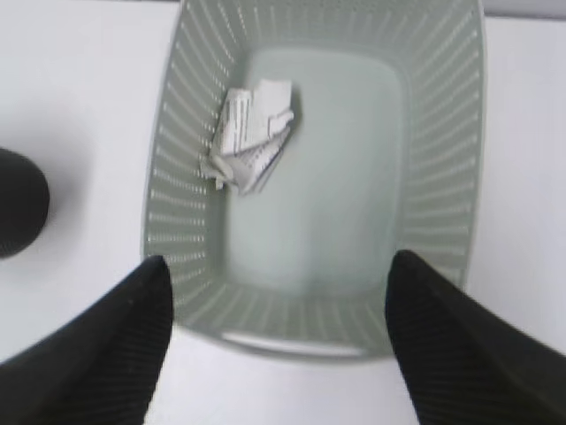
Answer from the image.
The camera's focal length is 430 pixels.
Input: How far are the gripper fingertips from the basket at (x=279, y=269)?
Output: Around 0.157 m, I'd say.
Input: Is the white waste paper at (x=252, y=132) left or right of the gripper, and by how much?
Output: 0.015 m to the left or so.
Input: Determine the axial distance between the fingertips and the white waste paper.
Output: Approx. 0.167 m.
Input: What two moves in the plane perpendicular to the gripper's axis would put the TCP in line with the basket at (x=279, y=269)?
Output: You'd move 0.002 m to the right and 0.084 m down.
